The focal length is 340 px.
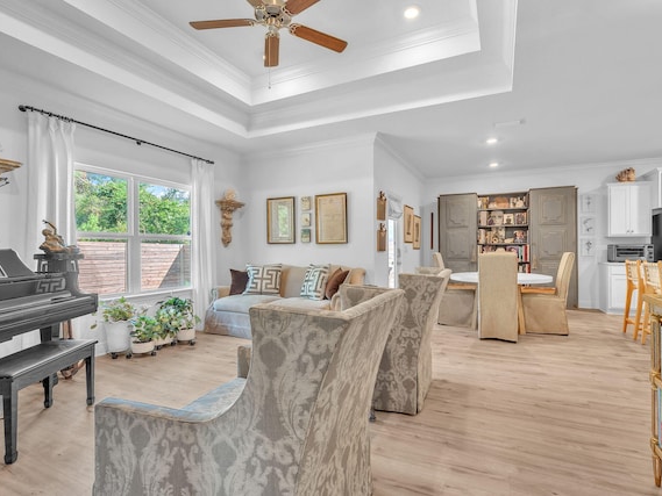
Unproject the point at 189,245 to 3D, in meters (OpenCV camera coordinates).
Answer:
(-1.94, -0.03, 4.82)

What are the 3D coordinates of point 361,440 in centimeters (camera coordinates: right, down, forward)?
(13, 79, 140)

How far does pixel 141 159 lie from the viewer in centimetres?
421

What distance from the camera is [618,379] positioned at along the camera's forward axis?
2.77 m

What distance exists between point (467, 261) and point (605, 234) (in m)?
2.41

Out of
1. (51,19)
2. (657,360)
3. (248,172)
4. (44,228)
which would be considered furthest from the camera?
(248,172)

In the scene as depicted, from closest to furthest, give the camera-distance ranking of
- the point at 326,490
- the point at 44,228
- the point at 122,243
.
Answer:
the point at 326,490
the point at 44,228
the point at 122,243

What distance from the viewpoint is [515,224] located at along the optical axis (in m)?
6.66

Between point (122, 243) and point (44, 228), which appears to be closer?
point (44, 228)

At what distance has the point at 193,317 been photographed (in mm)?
4284

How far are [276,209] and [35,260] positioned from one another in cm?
292

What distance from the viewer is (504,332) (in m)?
3.98

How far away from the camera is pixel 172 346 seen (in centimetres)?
403

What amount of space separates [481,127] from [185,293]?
4.44 metres

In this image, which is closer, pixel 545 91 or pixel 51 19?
pixel 51 19

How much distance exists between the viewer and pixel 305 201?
16.8 ft

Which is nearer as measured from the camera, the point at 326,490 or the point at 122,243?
the point at 326,490

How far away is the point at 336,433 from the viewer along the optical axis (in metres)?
1.13

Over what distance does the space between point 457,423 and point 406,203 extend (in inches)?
182

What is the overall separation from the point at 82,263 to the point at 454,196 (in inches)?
249

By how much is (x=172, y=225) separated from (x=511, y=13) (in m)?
4.28

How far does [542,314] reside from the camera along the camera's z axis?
14.1ft

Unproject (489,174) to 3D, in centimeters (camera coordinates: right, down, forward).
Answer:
(325, -150, 688)
